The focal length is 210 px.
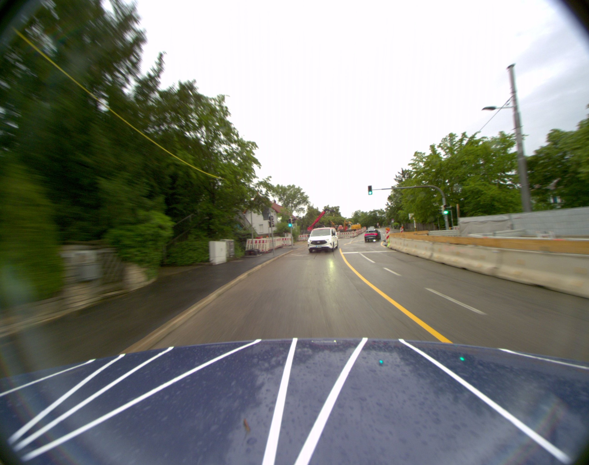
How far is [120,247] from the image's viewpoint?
5582 mm

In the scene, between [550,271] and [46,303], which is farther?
[550,271]

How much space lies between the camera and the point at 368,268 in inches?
330

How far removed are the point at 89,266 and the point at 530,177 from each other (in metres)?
21.3

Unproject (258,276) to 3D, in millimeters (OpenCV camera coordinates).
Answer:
(-1485, 1674, 8370)

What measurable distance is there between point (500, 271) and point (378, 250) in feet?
28.6

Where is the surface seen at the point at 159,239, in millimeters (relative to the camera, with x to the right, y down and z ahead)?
(-4278, 157, 6488)

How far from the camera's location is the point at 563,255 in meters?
4.61

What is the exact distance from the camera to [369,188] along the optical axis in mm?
21077

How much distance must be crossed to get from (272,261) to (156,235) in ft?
21.2

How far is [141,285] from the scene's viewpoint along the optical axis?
6.27 m

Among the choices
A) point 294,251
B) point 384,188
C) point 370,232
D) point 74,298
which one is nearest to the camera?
point 74,298

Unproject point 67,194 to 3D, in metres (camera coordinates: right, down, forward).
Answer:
(-7.57, -1.36, 6.87)

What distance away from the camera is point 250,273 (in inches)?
325

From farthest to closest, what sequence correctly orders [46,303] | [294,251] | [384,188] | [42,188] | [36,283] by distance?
[384,188] → [294,251] → [42,188] → [46,303] → [36,283]

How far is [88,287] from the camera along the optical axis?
4.50m

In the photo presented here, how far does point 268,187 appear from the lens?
43.7ft

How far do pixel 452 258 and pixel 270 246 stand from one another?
13987 millimetres

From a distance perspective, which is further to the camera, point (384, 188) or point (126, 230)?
point (384, 188)

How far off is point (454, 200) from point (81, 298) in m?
34.1

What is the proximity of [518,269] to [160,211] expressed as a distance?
11629mm

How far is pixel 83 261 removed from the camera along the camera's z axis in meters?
4.56

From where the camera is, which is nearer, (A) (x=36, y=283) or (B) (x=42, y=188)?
(A) (x=36, y=283)
